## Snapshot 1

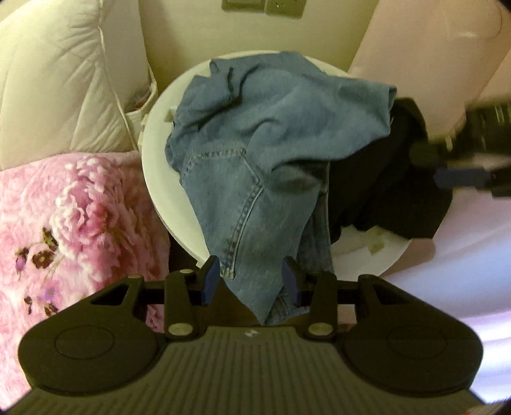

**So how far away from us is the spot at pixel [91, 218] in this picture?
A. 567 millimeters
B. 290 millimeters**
B

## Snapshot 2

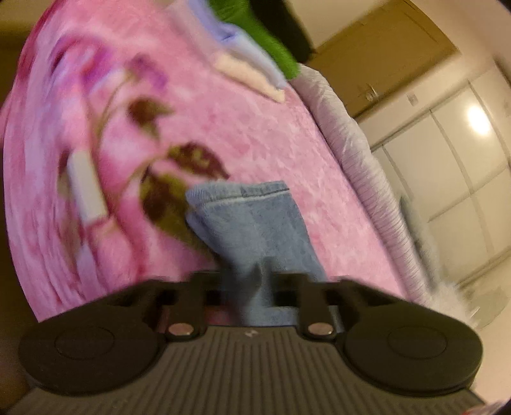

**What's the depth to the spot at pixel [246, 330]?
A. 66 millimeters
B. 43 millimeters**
A

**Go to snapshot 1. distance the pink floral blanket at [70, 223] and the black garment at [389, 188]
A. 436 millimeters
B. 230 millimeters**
A

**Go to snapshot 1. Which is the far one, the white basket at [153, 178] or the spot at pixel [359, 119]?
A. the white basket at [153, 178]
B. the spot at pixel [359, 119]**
A

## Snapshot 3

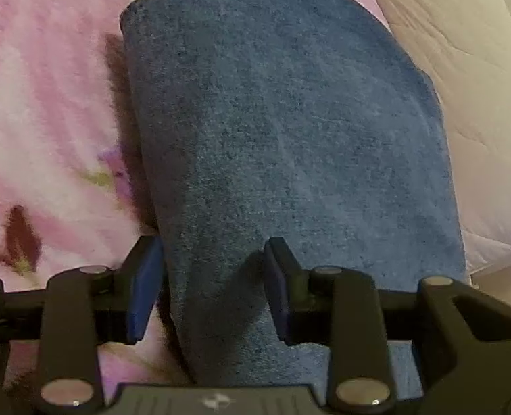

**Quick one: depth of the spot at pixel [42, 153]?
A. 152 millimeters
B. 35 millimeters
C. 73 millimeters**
A

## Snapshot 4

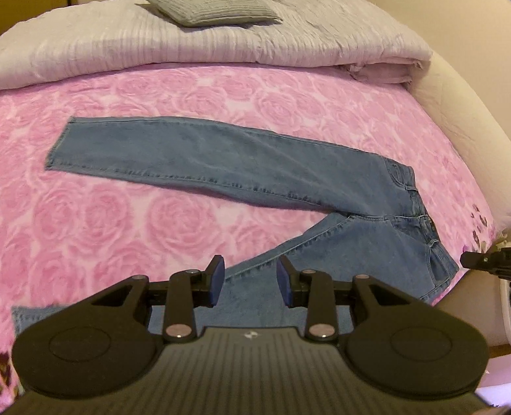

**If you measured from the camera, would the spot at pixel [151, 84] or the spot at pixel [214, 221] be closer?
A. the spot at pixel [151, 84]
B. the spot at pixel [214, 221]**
B

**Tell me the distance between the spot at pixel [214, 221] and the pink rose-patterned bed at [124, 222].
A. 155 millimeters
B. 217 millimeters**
A

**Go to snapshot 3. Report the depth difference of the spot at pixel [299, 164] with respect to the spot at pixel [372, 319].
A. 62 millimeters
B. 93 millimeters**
B

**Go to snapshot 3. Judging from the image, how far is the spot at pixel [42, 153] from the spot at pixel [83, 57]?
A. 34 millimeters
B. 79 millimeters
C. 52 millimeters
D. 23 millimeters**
C

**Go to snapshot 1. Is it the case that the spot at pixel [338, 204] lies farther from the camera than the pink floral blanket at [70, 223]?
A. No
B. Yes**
A

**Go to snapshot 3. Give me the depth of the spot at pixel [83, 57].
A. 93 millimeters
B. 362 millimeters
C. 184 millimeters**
C

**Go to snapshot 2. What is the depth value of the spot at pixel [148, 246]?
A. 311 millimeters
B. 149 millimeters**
B

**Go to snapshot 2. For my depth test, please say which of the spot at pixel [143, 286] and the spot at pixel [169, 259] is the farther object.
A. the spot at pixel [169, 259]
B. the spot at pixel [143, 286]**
A

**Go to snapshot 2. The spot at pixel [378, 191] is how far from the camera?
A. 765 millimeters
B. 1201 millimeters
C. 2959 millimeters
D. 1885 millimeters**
A

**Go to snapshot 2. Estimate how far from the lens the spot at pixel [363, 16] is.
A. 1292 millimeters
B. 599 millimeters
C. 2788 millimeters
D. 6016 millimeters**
A

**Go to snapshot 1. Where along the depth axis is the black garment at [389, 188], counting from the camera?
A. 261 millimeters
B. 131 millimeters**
A

